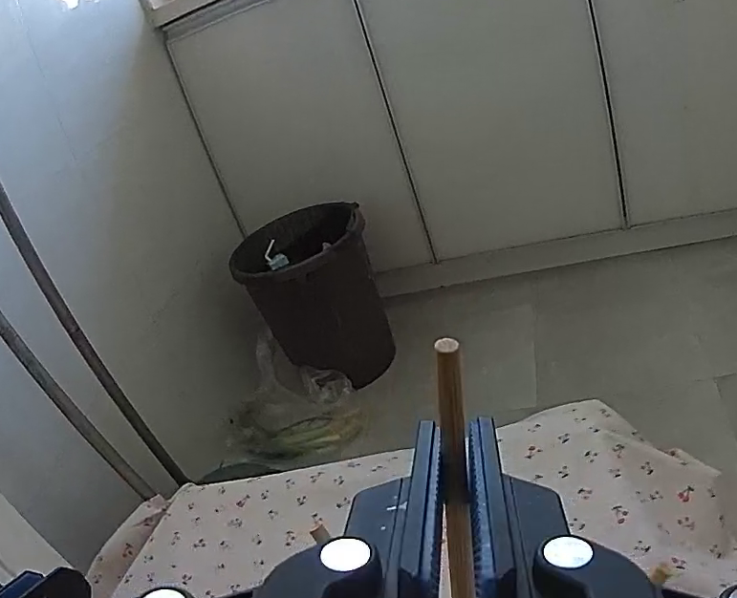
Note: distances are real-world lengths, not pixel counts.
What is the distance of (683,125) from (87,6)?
111.4cm

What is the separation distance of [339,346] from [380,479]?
20.26 inches

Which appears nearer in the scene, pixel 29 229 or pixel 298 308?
pixel 29 229

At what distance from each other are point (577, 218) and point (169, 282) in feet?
2.62

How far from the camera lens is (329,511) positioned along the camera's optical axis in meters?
0.54

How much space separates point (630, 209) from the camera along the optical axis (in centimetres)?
109.4

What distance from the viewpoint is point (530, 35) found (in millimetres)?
940

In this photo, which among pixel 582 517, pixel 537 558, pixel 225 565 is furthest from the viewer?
pixel 225 565

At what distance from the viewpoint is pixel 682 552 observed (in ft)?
1.28

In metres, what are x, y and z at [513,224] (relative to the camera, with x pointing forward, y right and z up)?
(1.162, 0.292, 0.153)

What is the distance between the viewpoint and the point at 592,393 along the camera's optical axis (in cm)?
90.9

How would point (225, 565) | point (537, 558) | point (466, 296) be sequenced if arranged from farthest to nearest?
point (466, 296), point (225, 565), point (537, 558)

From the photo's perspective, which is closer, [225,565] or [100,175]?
[225,565]

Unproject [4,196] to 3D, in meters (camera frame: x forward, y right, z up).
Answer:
(0.588, -0.431, 0.116)

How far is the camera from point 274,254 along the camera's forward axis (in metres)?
1.13

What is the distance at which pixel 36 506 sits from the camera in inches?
25.20

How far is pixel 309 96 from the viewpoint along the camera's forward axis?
3.562 feet

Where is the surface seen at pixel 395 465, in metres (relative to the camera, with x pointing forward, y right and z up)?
(0.571, 0.024, -0.166)

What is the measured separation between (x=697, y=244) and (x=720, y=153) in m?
0.22

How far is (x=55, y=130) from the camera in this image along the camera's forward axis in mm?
793

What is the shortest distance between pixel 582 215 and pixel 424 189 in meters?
0.32

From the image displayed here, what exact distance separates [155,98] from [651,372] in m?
1.03

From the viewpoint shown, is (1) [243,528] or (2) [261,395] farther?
(2) [261,395]
